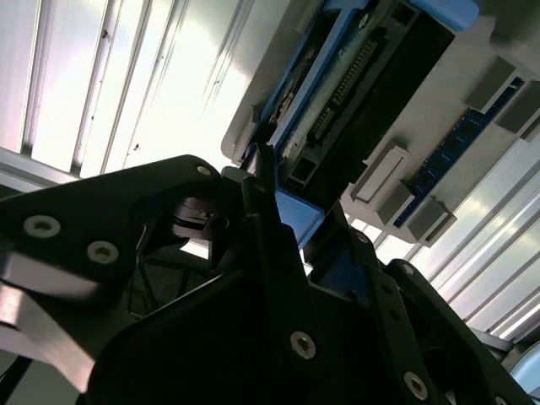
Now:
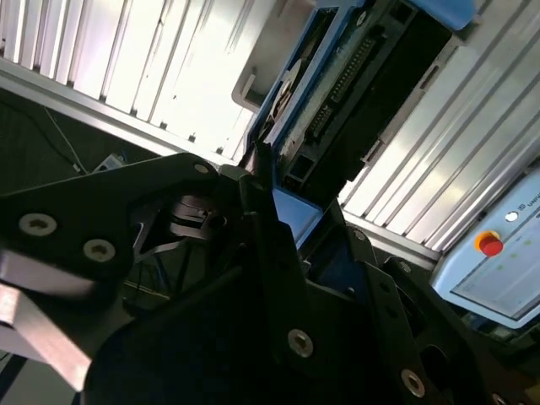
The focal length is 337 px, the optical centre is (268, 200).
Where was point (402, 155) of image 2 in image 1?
[473, 224]
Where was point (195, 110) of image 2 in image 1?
hidden
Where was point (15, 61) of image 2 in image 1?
out of view
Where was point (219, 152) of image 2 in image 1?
hidden
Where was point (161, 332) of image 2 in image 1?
on the gripper
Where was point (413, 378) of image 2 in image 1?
on the gripper
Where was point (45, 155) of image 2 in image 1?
hidden
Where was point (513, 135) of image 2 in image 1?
out of view
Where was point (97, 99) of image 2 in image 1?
[19, 151]
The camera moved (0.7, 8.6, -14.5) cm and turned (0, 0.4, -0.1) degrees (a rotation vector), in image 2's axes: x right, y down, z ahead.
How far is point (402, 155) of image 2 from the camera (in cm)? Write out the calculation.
Same point in image 1: (473, 224)
Lens distortion: small
Corrected for the turn = (473, 224) rotated by (0, -0.4, 0.1) degrees = (470, 224)
Shift in y = 224 - 155 = 69 px
Pixels from centre = 224 - 200 = 24 px
Depth = (focal length * move down - pixels from centre * move ahead) / shift = (337 * 8.6 - 24 * (-14.5)) / 69 = (2898.2 - (-348)) / 69 = 3246.2 / 69 = 47.0 cm
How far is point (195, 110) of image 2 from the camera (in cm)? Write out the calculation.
Same point in image 1: hidden, so can't triangulate
Estimated depth ≈ 42.9 cm
